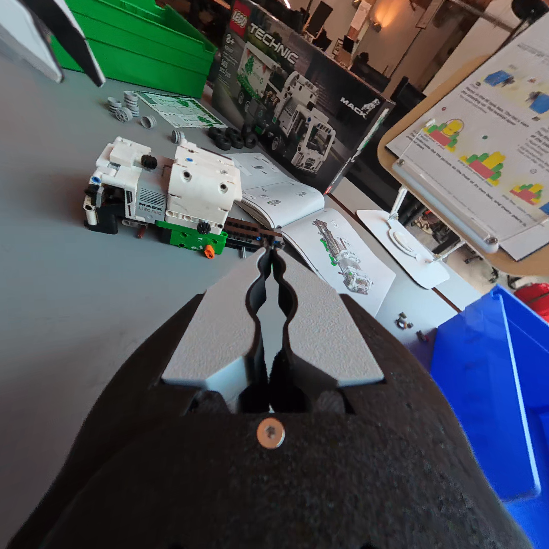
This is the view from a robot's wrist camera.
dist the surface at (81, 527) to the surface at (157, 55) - 622 millimetres
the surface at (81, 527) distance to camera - 38 millimetres
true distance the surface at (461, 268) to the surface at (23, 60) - 3652 millimetres
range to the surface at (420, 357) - 313 millimetres
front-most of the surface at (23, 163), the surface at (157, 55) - the surface at (23, 163)
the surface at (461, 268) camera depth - 2829 millimetres
